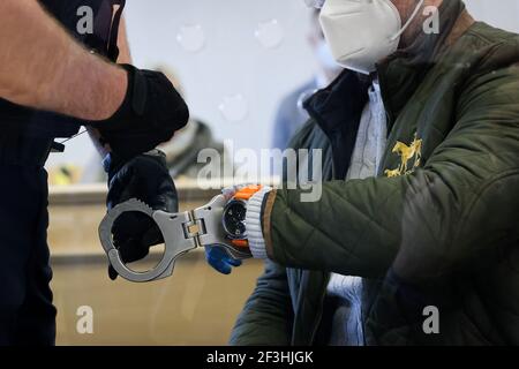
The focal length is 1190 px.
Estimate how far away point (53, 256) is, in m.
1.645
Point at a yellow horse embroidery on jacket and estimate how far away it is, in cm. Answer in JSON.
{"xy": [406, 157], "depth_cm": 156.2}
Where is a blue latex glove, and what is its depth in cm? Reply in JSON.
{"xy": [220, 260], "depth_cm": 161.8}
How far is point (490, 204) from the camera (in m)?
1.485
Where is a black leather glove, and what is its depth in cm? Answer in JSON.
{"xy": [144, 189], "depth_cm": 160.3}
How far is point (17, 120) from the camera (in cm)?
152.0
